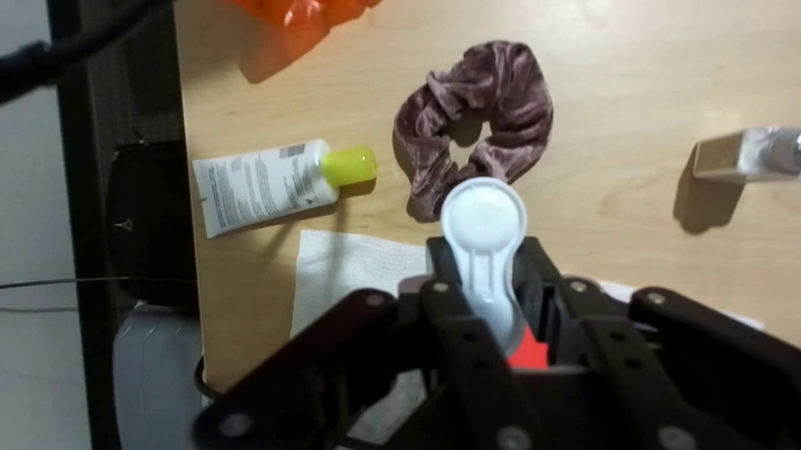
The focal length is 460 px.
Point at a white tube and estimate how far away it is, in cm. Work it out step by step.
Location: (260, 188)
Opposite edges: (280, 146), (294, 214)
Apparent size = √((294 - 280)² + (214 - 146)²) = 69 px
Actual size ≈ 4.3 cm
Depth = focal length · actual size / apparent size = 460 · 4.3 / 69 = 28.7 cm
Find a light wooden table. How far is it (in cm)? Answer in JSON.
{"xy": [626, 82], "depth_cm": 27.3}
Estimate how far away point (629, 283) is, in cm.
28.1
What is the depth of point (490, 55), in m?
0.255
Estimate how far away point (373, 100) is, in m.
0.296
